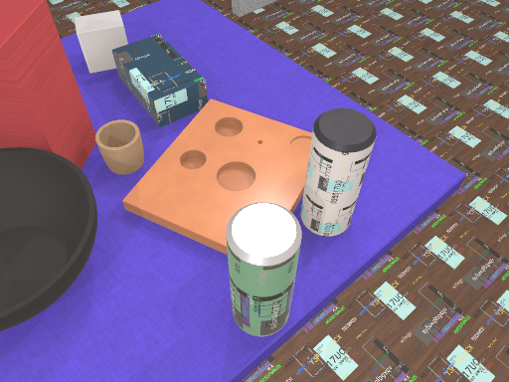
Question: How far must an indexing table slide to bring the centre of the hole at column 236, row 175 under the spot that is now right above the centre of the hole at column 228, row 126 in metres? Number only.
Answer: 0.08

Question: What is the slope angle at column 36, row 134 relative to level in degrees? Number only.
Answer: 90

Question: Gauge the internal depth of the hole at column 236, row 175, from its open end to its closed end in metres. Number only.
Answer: 0.01

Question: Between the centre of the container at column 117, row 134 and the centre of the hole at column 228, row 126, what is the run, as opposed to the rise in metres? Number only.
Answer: 0.13

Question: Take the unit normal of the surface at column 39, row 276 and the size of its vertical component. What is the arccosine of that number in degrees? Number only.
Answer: 0

